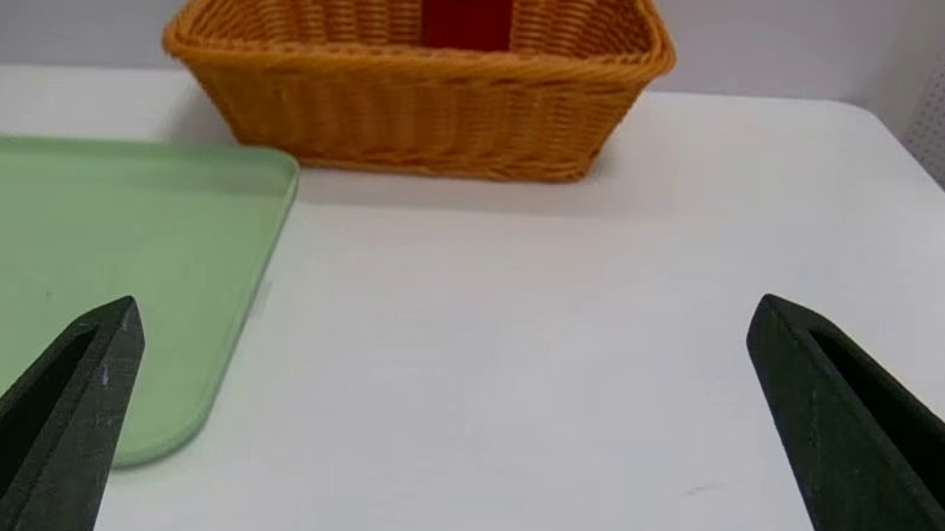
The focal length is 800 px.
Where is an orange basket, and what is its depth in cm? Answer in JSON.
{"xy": [295, 23], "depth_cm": 57.9}
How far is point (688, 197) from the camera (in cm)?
48.9
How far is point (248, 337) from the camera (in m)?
0.374
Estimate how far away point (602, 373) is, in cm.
35.9
